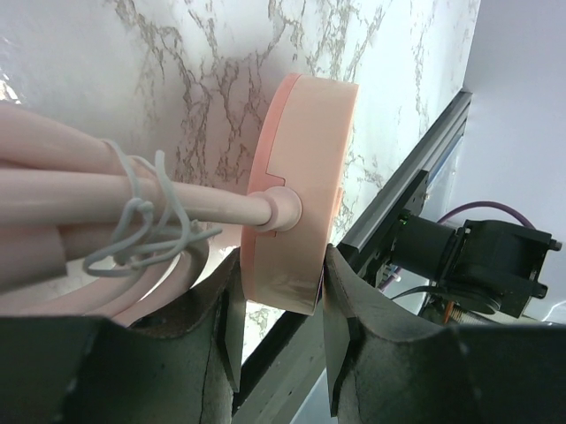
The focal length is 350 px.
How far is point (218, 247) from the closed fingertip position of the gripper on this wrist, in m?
0.039

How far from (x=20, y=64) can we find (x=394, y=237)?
0.357 metres

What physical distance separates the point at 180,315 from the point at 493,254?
323 mm

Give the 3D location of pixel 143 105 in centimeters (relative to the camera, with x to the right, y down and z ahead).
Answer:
(-4.8, -3.6, 11.5)

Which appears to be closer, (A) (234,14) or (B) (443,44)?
(A) (234,14)

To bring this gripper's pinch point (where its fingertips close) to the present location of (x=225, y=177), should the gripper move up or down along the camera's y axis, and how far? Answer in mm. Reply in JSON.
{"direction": "up", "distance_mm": 35}

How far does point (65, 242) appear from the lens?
0.216 feet

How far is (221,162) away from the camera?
0.153 metres

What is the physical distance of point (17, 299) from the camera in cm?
9.9

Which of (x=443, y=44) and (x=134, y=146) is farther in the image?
(x=443, y=44)

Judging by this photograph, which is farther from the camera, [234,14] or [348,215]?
[348,215]

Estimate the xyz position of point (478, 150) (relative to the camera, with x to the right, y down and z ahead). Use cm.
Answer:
(33.6, -11.1, 60.8)

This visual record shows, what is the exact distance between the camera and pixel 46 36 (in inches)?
3.46

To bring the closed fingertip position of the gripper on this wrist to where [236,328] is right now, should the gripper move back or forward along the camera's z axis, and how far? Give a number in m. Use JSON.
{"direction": "back", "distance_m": 0.038}

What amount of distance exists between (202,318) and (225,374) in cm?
2.7

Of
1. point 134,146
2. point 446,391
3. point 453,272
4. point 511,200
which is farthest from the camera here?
point 511,200

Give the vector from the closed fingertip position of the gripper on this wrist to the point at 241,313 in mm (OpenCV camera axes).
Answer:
(-15, 17, -26)

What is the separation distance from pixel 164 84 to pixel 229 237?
81 mm

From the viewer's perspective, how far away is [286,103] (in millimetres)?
118

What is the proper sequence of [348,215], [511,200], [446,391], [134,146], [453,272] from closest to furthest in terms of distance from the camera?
[446,391], [134,146], [348,215], [453,272], [511,200]

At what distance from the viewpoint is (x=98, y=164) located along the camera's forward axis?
0.071 meters

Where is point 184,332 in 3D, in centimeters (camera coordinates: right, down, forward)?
(-1.9, 2.2, 6.3)

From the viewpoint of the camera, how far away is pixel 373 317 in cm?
7.7

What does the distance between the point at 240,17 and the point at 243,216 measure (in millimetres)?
88

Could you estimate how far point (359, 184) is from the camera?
0.958 ft

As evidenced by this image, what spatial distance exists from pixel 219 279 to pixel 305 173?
0.142ft

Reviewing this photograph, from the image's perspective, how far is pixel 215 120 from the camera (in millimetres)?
143
